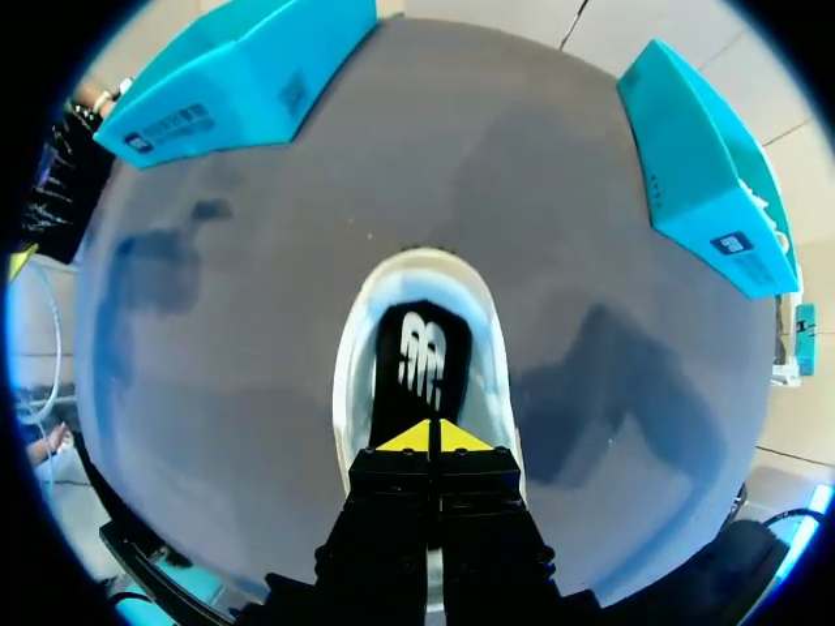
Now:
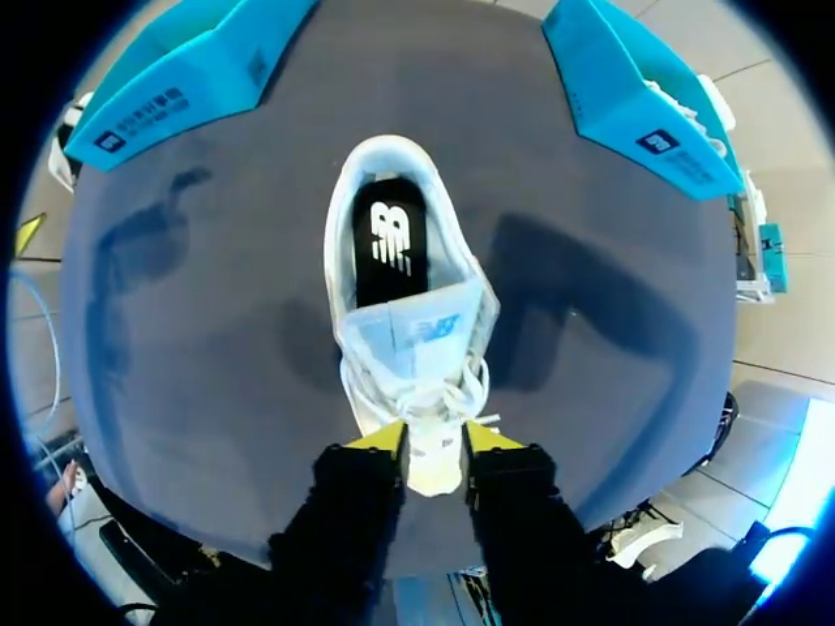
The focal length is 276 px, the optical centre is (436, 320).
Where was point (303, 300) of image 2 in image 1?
[314, 391]
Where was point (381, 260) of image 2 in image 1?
[406, 385]
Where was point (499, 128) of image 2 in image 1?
[569, 213]
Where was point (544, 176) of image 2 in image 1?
[611, 281]
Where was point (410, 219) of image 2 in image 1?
[448, 346]
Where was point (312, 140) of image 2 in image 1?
[347, 197]
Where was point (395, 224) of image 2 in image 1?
[430, 347]
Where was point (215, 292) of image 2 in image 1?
[224, 352]
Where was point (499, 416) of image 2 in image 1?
hidden
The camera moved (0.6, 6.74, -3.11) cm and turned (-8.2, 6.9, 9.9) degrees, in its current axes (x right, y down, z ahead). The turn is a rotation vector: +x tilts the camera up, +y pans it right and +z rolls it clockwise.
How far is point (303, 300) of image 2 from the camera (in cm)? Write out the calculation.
In image 1: (314, 391)
Lens distortion: too large to triangulate
Estimated depth ≈ 23.3 cm
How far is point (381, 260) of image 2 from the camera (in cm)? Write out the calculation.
In image 1: (406, 385)
Lens distortion: small
Without the rotation = (406, 385) rotated by (8.2, -6.9, -9.9) degrees = (381, 352)
Shift in y = 352 − 260 = 92 px
Pixels from centre = 352 − 320 = 32 px
Depth = (focal length × move down − pixels from centre × move ahead) ÷ shift = (276 × 6.74 − 32 × (-3.11)) ÷ 92 = (1860.24 − (-99.52)) ÷ 92 = 1959.76 ÷ 92 = 21.3 cm
